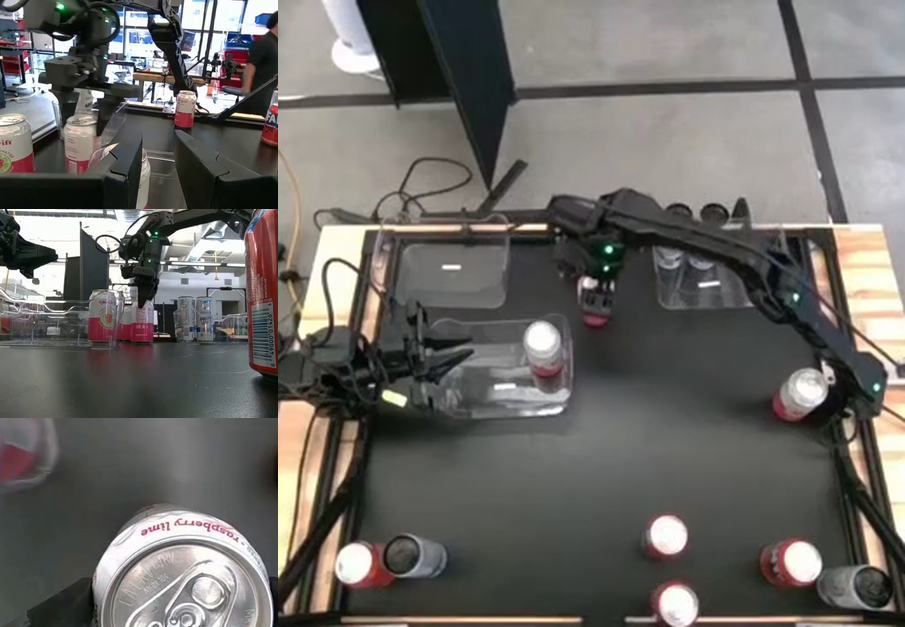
Q1. The spot at pixel x=29, y=553 is further than the spot at pixel x=221, y=592 by how much?
A1. 0.119 meters

Q2. In this picture, how far from the camera is the pink-and-white can near x=182, y=597?
A2. 0.086 meters

Q3. Estimate the camera's range to the spot at pixel x=254, y=443.
A3. 0.190 meters

